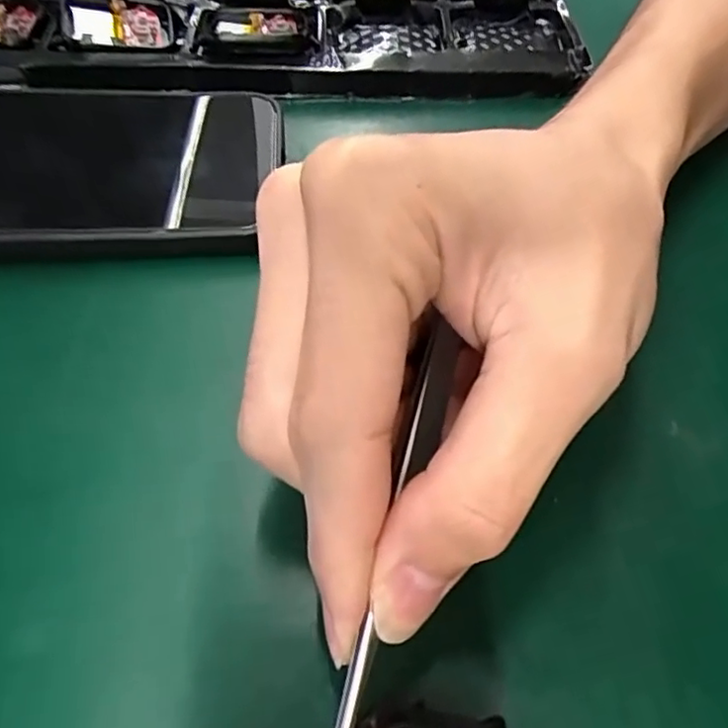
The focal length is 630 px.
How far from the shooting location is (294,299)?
0.131 meters

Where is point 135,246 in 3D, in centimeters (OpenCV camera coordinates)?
(-7.2, -3.8, 20.7)

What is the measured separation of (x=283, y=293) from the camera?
134 mm

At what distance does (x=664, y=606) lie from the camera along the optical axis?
0.492ft

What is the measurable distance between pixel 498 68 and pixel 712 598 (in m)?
0.213

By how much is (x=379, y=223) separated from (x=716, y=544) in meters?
0.121

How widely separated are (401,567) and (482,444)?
0.095ft

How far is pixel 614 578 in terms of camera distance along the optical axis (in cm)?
15.3

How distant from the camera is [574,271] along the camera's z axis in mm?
128

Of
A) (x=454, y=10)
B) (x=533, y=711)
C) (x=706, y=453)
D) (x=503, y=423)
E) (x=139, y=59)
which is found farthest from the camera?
(x=454, y=10)

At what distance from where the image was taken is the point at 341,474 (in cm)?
11.9

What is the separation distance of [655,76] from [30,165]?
204mm

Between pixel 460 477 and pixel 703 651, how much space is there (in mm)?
82

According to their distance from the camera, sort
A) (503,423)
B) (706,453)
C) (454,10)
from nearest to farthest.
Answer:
1. (503,423)
2. (706,453)
3. (454,10)

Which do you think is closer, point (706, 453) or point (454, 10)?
point (706, 453)

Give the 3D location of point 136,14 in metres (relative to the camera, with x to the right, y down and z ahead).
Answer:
(-0.100, -0.155, 0.282)

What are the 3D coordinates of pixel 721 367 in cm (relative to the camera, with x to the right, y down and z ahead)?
(11.0, 0.1, 18.3)

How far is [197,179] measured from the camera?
21.8cm

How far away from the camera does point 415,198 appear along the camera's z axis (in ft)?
0.381

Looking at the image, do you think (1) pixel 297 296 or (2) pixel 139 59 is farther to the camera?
(2) pixel 139 59

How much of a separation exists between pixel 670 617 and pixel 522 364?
7.9 centimetres

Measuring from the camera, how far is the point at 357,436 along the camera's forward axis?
11.8 centimetres

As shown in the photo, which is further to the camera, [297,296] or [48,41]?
[48,41]
